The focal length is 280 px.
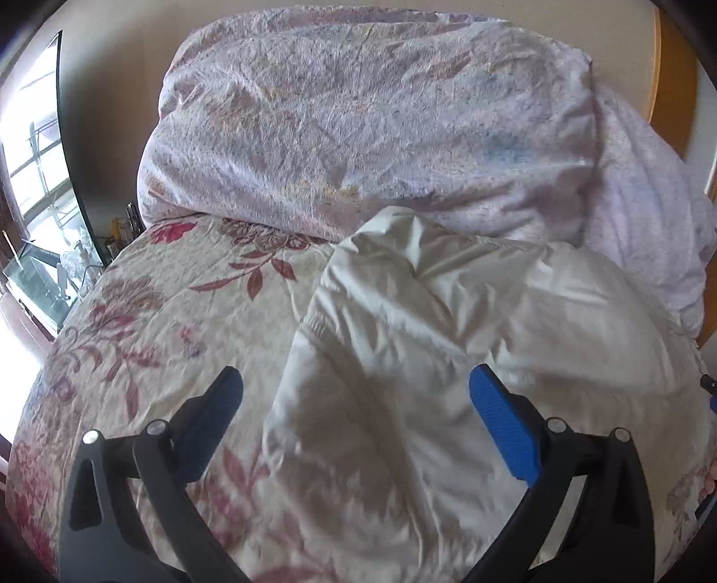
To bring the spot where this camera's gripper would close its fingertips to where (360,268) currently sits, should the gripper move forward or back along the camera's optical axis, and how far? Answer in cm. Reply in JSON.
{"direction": "forward", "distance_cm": 5.1}

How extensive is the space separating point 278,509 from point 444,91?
39.3 cm

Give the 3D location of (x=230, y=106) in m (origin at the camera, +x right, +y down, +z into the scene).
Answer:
(-0.157, -0.230, 0.258)

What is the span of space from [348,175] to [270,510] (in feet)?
0.966

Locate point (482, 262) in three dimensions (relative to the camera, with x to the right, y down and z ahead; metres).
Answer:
(0.094, -0.022, 0.189)

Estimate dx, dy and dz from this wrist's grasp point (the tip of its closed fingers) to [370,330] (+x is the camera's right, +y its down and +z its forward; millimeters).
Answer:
(8, -13, 24)

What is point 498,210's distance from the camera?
0.250 meters

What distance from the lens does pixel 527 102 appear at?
0.208 metres

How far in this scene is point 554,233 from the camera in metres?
0.250

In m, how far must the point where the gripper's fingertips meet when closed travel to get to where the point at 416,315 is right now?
0.046

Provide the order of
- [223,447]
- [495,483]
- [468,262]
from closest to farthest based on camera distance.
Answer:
[495,483] → [223,447] → [468,262]

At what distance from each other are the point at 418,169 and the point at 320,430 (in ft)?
0.827

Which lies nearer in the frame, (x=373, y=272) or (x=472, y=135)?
(x=373, y=272)

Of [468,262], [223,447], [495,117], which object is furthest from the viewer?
[495,117]

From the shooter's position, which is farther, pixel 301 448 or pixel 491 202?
pixel 491 202

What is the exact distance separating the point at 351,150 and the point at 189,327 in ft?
0.778

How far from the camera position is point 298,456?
0.351 ft

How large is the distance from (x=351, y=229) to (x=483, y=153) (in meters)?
0.170

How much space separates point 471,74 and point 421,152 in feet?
0.383

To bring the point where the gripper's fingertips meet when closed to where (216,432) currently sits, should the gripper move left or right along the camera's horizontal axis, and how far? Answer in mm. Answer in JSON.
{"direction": "left", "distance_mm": 51}

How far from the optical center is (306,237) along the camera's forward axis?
307mm

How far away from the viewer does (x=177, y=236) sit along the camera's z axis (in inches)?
11.61

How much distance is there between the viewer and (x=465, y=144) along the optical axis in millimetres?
245

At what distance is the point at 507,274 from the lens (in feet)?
0.583

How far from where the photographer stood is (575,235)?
265 millimetres

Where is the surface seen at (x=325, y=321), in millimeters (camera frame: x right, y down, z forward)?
(-18, 17, 160)

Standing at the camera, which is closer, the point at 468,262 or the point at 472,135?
the point at 468,262
